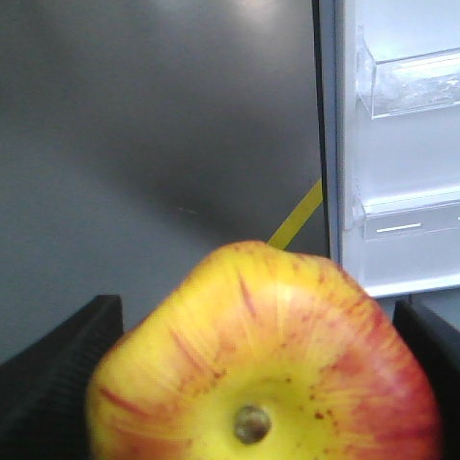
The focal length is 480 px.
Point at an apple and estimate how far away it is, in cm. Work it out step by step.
Pixel: (269, 359)
Opposite edges: (110, 350), (409, 350)
Span in pixels = 409 - 110 = 299 px
Real span ~ 5.7 cm
Depth = focal length * real span / span in pixels = 480 * 5.7 / 299 = 9.2 cm
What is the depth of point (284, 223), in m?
1.373
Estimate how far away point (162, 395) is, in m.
0.083
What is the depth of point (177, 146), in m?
1.656
